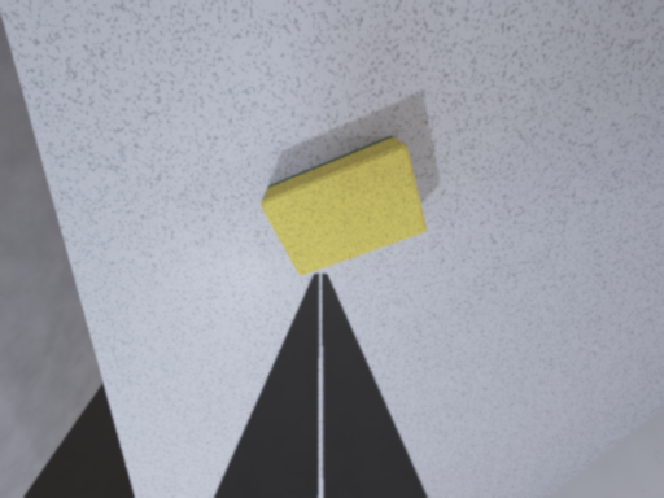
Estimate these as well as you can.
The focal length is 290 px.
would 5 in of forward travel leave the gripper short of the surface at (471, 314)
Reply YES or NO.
YES
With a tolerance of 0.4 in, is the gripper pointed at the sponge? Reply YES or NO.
NO
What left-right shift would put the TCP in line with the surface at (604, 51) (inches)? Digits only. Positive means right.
+7.9
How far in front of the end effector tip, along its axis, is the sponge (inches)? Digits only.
4.5
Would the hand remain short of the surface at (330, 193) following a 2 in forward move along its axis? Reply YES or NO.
YES
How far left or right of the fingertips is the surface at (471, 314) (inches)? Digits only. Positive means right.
+6.6
